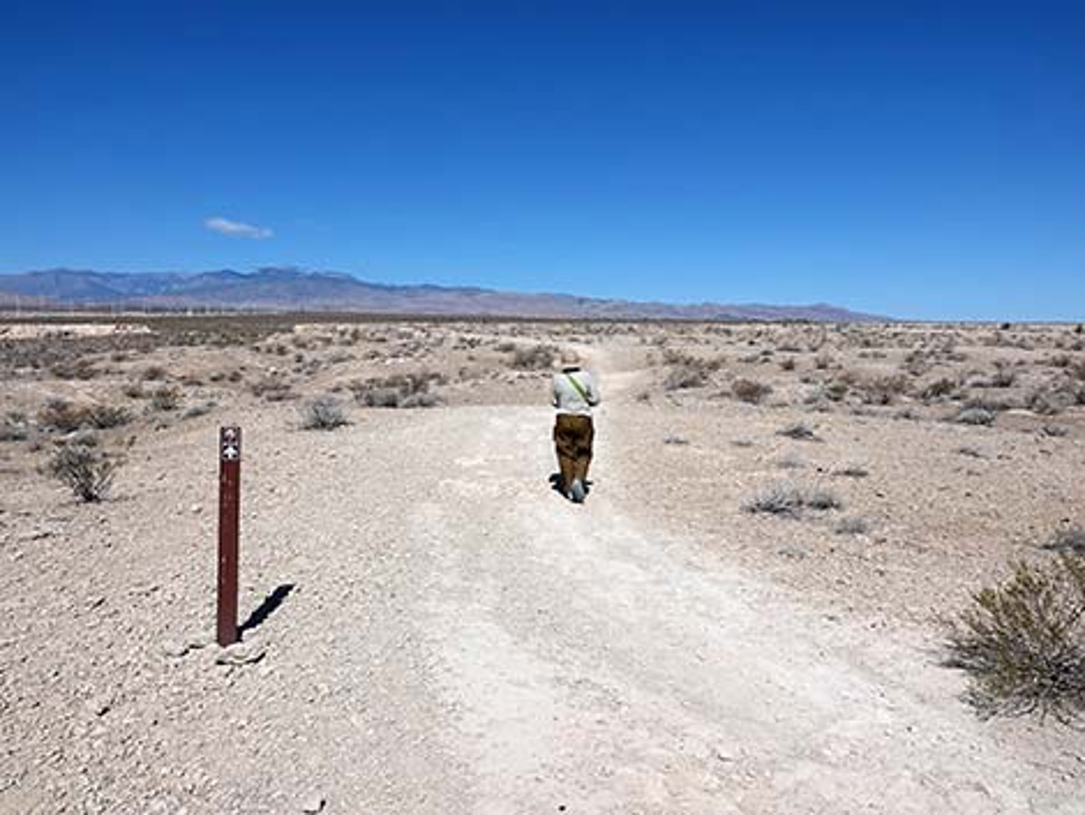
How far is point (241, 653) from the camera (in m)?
5.688
